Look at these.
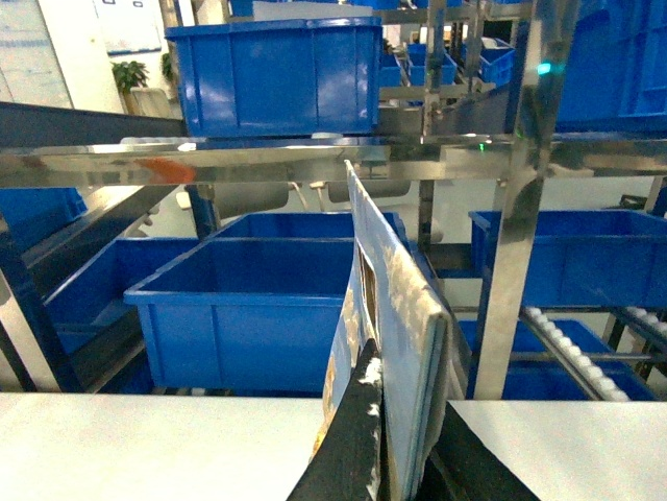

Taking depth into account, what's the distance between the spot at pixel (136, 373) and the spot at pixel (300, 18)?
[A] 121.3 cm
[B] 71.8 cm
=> [B]
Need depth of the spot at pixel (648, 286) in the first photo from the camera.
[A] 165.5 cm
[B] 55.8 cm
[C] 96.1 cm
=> [C]
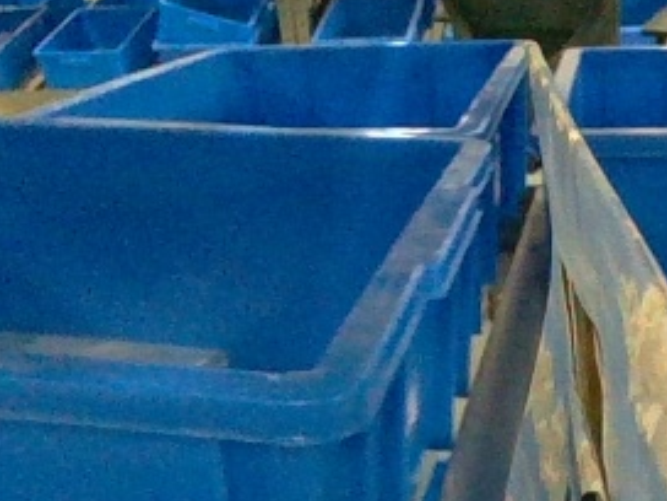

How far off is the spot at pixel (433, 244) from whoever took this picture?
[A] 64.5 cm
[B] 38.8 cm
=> [B]
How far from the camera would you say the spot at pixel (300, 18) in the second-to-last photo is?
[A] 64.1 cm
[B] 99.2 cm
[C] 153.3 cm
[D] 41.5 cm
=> [A]
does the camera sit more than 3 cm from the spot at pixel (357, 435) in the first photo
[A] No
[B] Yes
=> [B]
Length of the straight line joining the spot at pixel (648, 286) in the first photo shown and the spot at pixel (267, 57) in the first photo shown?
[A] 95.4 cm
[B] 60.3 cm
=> [A]
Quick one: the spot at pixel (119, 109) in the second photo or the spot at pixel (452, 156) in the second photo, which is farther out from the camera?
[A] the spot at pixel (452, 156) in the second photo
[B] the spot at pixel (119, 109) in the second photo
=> [B]
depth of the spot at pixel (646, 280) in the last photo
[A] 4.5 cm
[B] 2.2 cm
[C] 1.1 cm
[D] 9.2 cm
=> [D]
